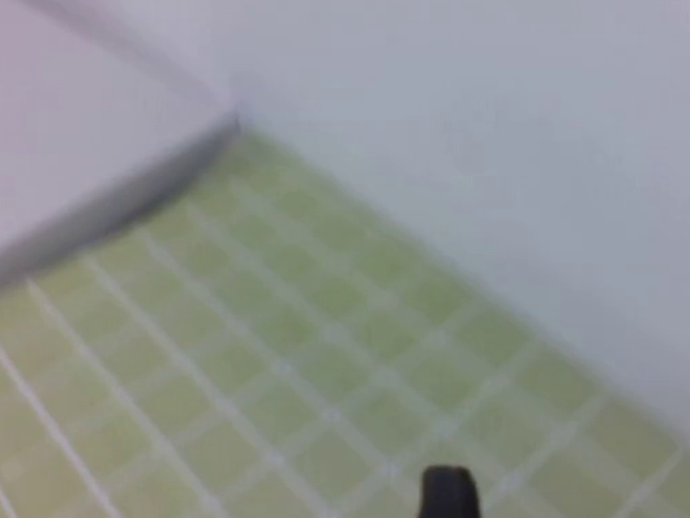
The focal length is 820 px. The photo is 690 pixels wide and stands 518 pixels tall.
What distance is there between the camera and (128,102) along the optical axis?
71.3 cm

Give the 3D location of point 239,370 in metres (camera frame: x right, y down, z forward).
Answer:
(-0.066, 0.070, 0.515)

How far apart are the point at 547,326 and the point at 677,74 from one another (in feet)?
0.655

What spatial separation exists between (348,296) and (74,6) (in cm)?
49.6

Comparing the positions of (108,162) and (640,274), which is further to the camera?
(108,162)

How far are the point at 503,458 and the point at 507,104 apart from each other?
192mm

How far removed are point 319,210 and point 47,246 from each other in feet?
0.663

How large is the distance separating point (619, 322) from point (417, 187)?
0.539 ft

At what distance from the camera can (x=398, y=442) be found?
18.14 inches

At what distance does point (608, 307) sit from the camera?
1.492ft

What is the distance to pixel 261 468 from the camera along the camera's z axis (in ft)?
1.496

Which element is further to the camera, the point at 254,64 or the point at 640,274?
the point at 254,64

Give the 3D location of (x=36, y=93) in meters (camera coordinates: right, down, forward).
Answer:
(-0.270, -0.145, 0.737)

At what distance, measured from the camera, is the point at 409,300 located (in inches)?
21.59

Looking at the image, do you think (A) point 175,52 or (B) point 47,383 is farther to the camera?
(A) point 175,52

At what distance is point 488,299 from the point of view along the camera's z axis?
1.775ft

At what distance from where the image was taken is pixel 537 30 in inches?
15.67

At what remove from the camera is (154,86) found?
0.728 meters

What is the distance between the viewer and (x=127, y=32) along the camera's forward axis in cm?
79.6

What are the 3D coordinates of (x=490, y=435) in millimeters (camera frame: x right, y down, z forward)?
(82, 100, 460)

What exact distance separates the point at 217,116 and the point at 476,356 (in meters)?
0.319
